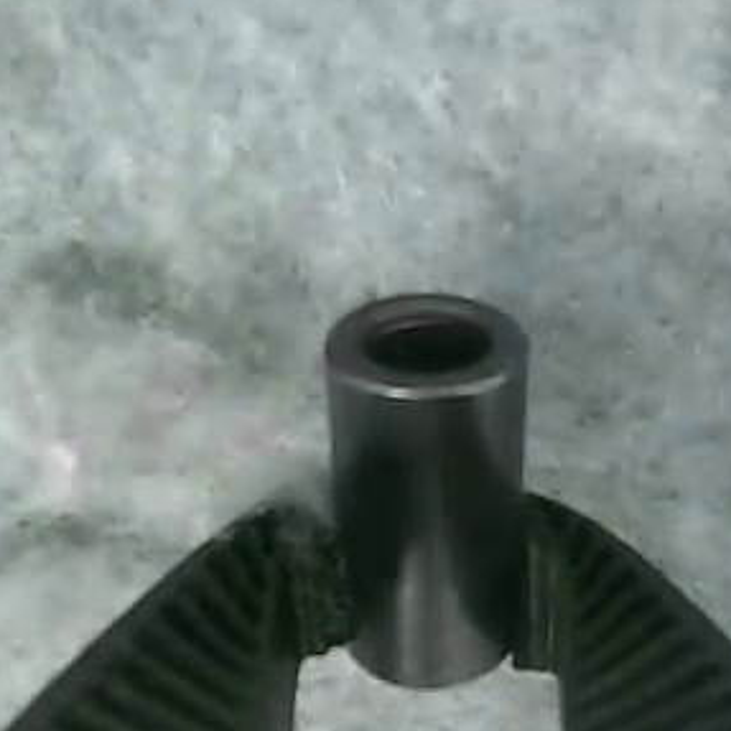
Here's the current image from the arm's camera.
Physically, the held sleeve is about 40 mm in length.
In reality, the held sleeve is 18 mm wide.
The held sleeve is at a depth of 104 mm.
